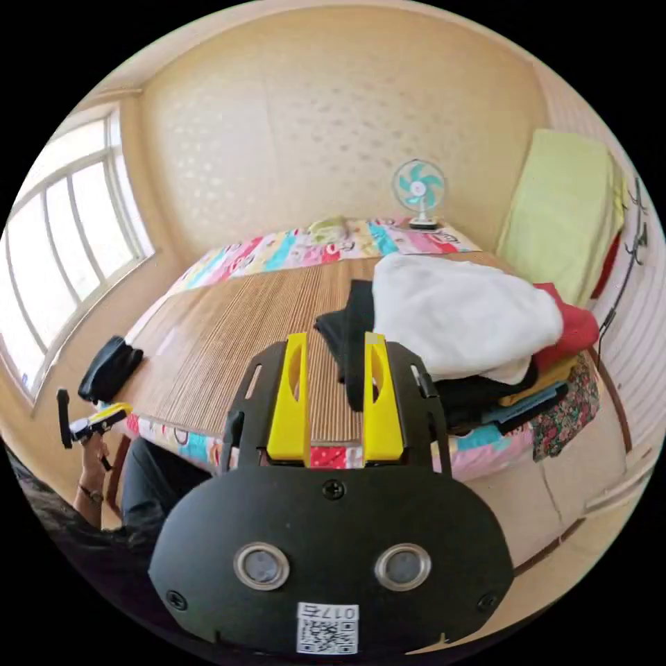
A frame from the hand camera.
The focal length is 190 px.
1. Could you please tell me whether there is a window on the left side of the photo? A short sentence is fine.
Yes, there is a window on the left side.
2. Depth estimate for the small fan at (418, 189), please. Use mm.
It's roughly 1035 mm from the lens.
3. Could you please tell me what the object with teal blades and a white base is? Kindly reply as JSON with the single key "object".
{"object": "fan"}
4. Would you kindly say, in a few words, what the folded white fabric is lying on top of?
A pile of clothes on the bed
